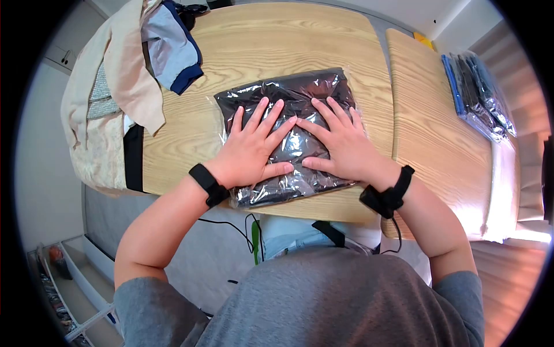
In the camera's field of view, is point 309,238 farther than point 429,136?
Yes

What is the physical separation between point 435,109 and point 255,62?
442 mm

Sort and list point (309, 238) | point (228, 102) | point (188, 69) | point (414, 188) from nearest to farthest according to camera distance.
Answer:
point (414, 188), point (228, 102), point (188, 69), point (309, 238)

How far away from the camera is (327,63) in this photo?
31.3cm

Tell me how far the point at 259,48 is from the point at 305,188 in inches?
12.70

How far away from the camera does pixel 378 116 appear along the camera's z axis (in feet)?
1.03

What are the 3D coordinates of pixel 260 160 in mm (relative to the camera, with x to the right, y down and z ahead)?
(-41, -31, 276)

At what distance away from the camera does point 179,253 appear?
3.536ft

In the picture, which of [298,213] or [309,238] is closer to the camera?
[298,213]

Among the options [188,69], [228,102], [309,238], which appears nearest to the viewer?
[228,102]

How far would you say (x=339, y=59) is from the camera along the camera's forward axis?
0.31 metres

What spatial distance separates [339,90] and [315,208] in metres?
0.22

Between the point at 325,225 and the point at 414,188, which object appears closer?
the point at 414,188

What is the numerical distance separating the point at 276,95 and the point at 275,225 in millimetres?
386

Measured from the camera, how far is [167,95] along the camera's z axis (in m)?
0.33

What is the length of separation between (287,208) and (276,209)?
2.0 centimetres

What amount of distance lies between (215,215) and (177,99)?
2.901 feet

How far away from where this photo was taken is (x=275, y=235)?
1.696ft

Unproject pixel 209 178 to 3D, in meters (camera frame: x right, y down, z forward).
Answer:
(-0.104, -0.003, 0.225)

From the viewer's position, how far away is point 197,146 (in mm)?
322

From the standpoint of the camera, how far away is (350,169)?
0.25 metres

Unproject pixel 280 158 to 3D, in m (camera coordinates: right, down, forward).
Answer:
(-0.010, -0.036, 0.296)

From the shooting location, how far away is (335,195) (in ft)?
1.04
